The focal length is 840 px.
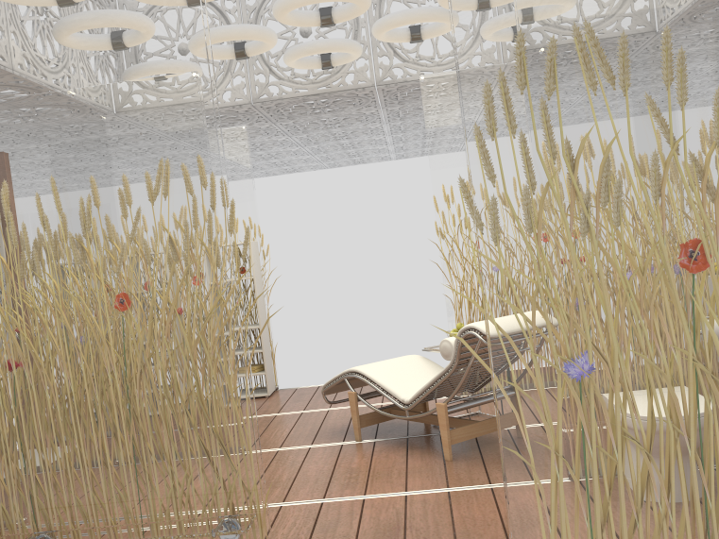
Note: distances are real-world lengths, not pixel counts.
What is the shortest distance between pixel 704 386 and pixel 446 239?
198 inches

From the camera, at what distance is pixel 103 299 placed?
312 cm

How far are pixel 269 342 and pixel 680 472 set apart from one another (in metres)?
6.55

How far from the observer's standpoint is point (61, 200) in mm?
3120

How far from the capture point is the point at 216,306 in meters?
3.10

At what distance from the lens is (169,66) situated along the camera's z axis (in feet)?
10.1

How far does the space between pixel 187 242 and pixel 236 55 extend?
4234mm

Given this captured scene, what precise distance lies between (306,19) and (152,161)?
11.4 feet

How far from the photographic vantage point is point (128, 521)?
315cm

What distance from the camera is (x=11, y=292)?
3.14 m

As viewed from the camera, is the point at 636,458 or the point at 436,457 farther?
the point at 436,457

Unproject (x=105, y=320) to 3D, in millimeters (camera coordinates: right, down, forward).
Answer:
(-959, 192, 3126)

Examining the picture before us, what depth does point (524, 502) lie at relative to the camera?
1800 millimetres

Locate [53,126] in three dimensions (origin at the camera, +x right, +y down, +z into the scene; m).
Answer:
(-1.15, -0.54, 3.11)

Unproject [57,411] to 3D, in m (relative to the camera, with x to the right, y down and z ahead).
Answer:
(-1.15, 0.54, 3.15)

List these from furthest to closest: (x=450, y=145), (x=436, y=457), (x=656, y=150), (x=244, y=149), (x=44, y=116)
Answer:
1. (x=244, y=149)
2. (x=450, y=145)
3. (x=436, y=457)
4. (x=44, y=116)
5. (x=656, y=150)

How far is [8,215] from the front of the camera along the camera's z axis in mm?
3135

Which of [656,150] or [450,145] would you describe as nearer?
[656,150]

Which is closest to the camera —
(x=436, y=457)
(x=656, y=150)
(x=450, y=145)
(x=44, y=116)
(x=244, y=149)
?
(x=656, y=150)

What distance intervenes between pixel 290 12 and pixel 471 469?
349 centimetres

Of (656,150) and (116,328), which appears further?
(116,328)

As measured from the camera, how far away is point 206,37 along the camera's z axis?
3135 millimetres

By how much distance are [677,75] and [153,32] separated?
2.00m
